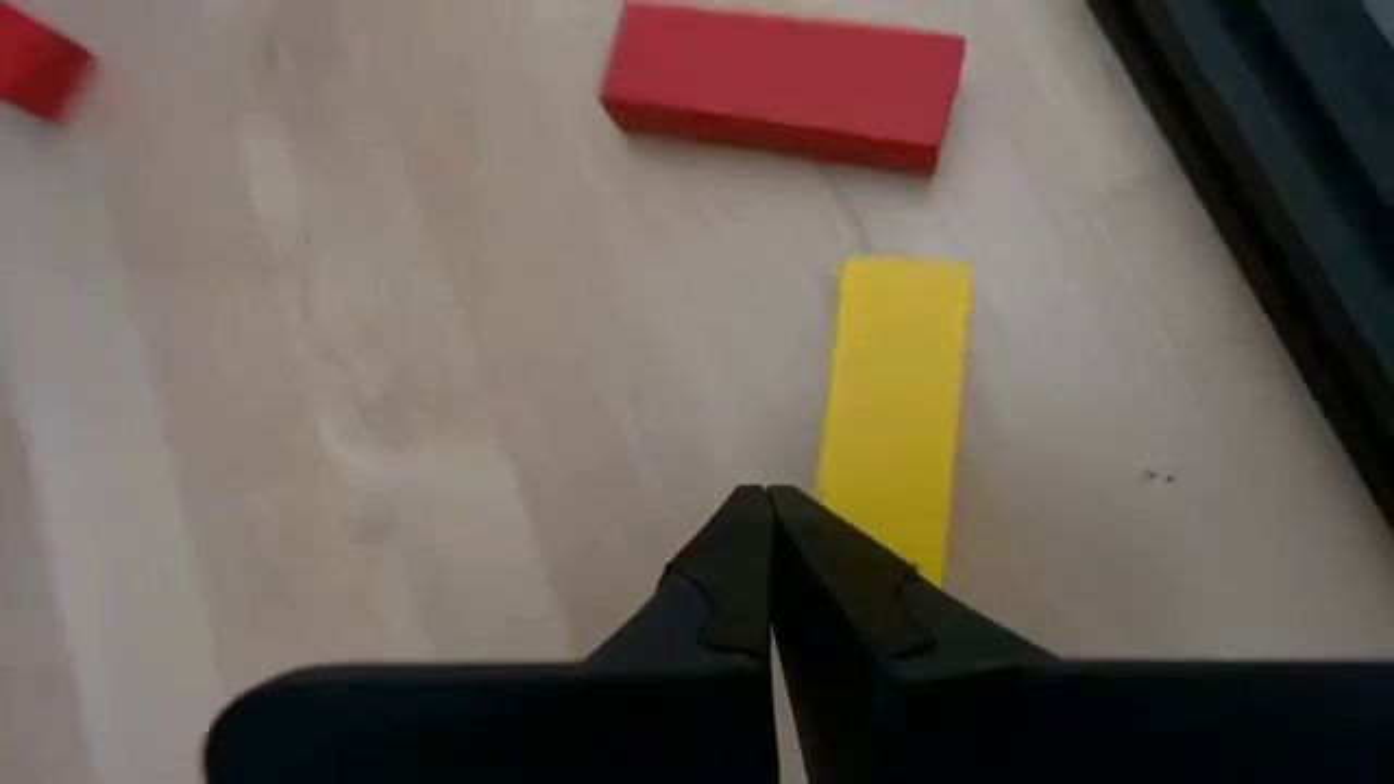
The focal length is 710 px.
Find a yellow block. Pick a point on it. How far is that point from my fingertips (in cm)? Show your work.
Where the fingertips would meet: pixel (768, 516), depth ~ 10.9 cm
Yellow block: pixel (894, 408), depth ~ 14.0 cm
Forward = object depth - fingertip depth = 14.0 - 10.9 = 3.1 cm
Right of the fingertips ~ 2.8 cm
Down from the fingertips ~ -1.6 cm
Straight-line distance = sqrt(forward**2 + right**2 + down**2) = sqrt(3.1**2 + 2.8**2 + (-1.6)**2) = 4.5 cm
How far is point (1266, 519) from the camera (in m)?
0.135
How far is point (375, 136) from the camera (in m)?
0.192
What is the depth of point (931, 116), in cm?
14.5
